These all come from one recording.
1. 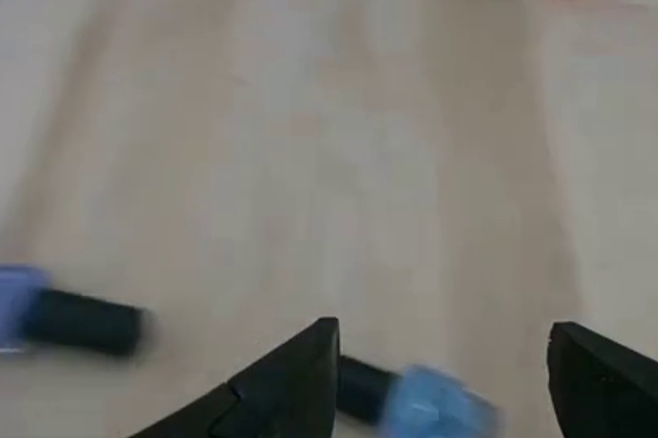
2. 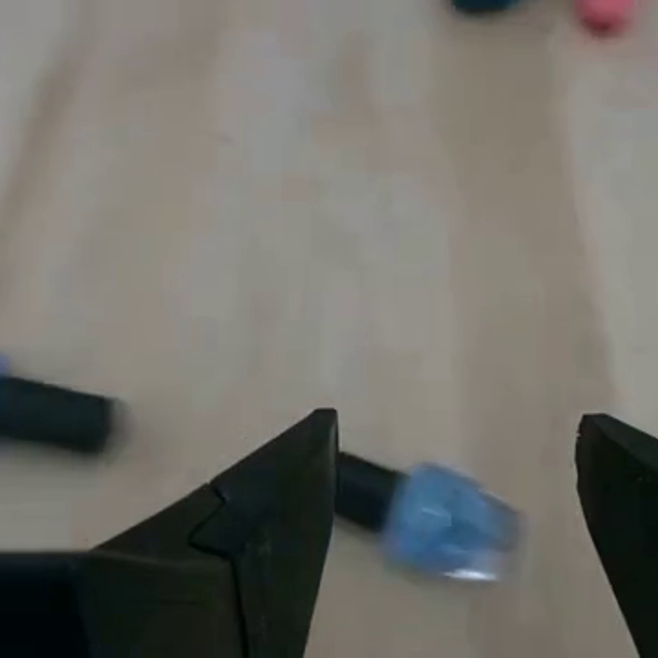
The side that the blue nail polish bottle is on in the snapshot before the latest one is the right.
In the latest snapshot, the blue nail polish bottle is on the right.
